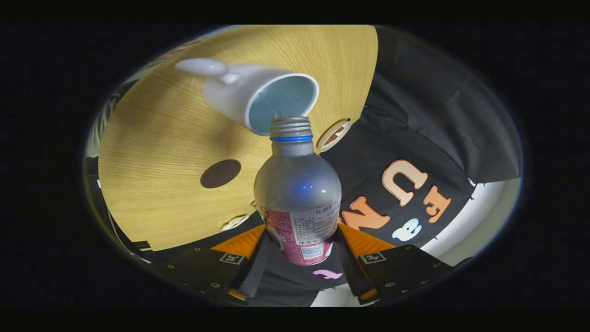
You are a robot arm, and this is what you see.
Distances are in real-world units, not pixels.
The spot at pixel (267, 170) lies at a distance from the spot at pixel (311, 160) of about 3 centimetres.
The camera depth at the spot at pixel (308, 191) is 9 centimetres.
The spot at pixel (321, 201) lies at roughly 9 centimetres from the camera.
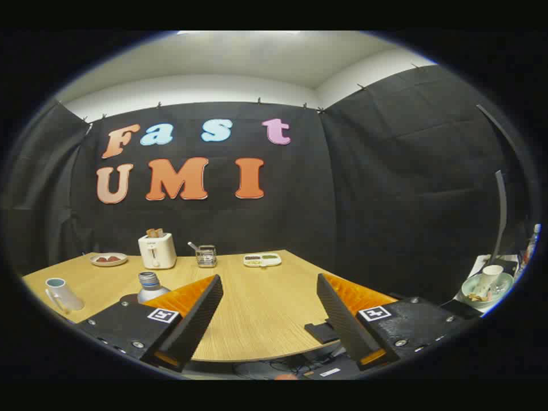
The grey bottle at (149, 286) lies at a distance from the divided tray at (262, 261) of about 67 centimetres.
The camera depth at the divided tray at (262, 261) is 85 centimetres.
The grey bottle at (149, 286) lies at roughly 21 centimetres from the camera.
